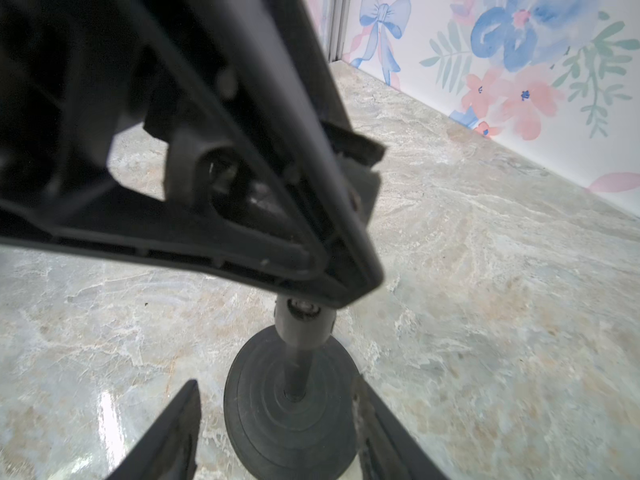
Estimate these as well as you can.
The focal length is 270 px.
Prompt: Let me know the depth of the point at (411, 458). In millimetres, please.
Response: The range from the camera to the point at (411, 458) is 63mm.

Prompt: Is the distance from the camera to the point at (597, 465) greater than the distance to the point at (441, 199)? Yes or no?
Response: no

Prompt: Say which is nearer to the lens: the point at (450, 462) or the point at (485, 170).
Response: Of the point at (450, 462) and the point at (485, 170), the camera is closer to the point at (450, 462).

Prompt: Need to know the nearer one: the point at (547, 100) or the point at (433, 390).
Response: Of the point at (547, 100) and the point at (433, 390), the shallower in depth is the point at (433, 390).

